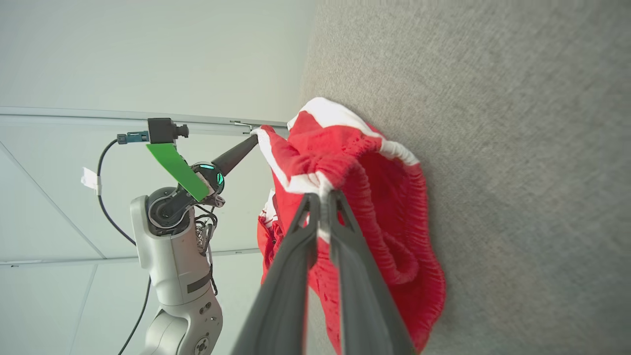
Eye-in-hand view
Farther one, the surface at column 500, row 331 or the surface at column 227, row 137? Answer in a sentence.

Comparing the surface at column 500, row 331 with the surface at column 227, row 137, the object at greater depth is the surface at column 227, row 137.

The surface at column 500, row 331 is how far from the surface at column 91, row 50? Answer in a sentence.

Between the surface at column 91, row 50 and the surface at column 500, row 331, the distance is 856 mm.

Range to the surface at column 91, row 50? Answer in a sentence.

Along the camera's viewing axis, the surface at column 91, row 50 is 558 mm out.

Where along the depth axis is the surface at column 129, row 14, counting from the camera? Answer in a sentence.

The distance between the lens and the surface at column 129, row 14 is 527 mm.

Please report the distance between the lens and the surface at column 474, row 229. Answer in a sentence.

The distance between the lens and the surface at column 474, row 229 is 113 mm.

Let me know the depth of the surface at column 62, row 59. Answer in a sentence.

Along the camera's viewing axis, the surface at column 62, row 59 is 556 mm out.

